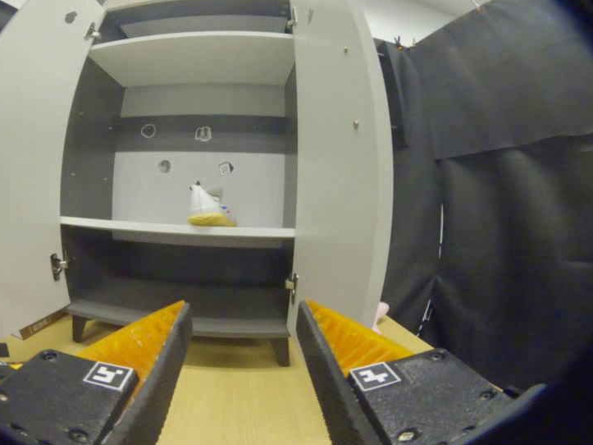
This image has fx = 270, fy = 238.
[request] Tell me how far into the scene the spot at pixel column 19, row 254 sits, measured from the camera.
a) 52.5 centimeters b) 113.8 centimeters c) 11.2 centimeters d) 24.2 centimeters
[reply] d
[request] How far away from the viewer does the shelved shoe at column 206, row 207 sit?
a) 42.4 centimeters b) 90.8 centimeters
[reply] a
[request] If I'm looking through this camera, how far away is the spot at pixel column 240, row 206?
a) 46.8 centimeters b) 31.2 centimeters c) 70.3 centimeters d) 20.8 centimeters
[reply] c
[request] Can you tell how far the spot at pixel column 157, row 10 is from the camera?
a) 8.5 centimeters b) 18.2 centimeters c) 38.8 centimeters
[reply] c
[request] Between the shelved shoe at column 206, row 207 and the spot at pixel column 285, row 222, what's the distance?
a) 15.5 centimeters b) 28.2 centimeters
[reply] b
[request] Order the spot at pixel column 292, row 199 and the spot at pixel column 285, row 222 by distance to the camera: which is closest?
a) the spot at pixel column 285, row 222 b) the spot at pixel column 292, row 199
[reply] b
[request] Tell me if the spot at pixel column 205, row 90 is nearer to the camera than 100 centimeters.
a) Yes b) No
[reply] a
